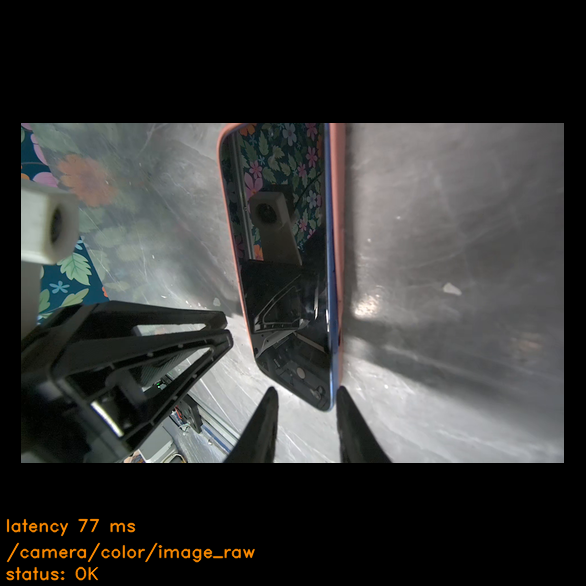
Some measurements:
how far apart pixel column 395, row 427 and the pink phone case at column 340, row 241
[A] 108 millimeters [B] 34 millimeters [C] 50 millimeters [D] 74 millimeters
A
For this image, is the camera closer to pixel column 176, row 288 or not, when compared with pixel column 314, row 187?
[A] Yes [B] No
B
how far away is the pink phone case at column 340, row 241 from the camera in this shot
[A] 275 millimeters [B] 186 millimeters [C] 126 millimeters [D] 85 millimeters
D
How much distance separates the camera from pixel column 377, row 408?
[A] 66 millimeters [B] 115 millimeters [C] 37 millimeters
B
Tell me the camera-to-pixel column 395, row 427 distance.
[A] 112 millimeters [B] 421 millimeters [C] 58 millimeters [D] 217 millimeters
A
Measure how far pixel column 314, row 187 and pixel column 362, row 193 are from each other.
21 millimeters.
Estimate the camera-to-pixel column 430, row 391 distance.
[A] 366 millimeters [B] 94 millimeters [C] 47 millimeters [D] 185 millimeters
B
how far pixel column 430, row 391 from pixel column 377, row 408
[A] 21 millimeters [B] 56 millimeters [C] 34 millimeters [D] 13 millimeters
C
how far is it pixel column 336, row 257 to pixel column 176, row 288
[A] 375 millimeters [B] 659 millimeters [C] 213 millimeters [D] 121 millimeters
C
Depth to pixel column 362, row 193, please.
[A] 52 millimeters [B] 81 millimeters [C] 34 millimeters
B
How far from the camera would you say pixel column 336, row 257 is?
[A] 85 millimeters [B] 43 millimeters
A
